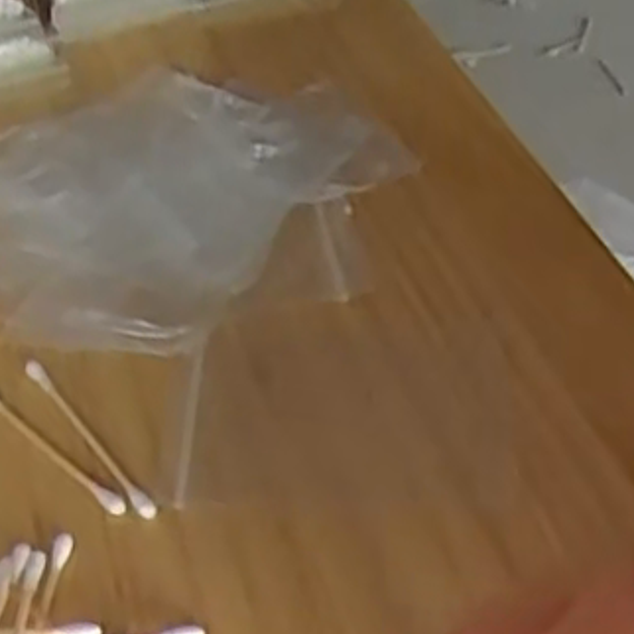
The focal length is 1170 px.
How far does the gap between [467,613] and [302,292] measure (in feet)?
0.40

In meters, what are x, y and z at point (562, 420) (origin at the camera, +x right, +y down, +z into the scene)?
(0.072, 0.030, 0.345)

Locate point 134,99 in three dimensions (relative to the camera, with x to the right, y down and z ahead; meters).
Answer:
(-0.074, -0.088, 0.470)

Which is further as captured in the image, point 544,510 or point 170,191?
point 170,191

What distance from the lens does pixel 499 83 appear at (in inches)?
62.19

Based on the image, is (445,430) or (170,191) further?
(170,191)

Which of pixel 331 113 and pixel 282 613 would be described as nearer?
pixel 282 613

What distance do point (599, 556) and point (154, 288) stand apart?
16.5 centimetres

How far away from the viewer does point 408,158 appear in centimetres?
43.5

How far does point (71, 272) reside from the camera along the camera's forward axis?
385 mm

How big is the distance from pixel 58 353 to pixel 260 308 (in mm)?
65

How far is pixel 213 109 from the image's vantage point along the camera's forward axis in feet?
1.50

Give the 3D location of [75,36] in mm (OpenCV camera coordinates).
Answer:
(-104, -121, 498)

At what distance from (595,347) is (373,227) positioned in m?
0.09

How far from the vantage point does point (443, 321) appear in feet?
1.22

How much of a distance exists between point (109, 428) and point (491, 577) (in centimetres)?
11.9

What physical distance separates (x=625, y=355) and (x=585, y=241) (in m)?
0.05

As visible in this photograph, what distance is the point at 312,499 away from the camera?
329 millimetres

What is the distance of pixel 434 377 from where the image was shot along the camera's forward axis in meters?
0.36

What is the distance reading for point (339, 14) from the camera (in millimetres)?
521

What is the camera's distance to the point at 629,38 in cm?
162.6

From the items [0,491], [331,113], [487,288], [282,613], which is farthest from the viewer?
[331,113]

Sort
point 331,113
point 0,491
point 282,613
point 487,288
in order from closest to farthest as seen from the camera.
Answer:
point 282,613, point 0,491, point 487,288, point 331,113
